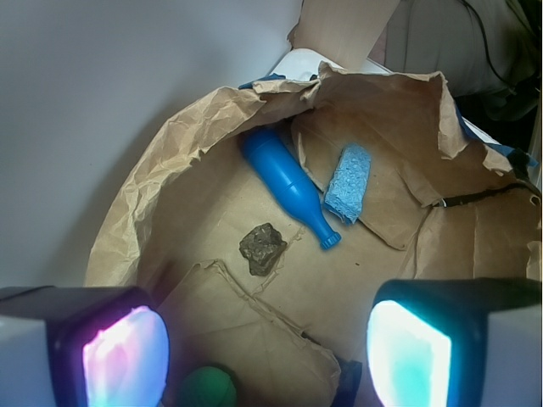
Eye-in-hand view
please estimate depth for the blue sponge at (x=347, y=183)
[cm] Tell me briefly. Maybe 22.4 centimeters.
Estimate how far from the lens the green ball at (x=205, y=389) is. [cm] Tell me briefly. Maybe 18.4 centimeters.
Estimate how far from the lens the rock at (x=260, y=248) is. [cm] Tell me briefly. 20.8 centimeters, roughly.
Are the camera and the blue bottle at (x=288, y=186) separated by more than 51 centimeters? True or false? false
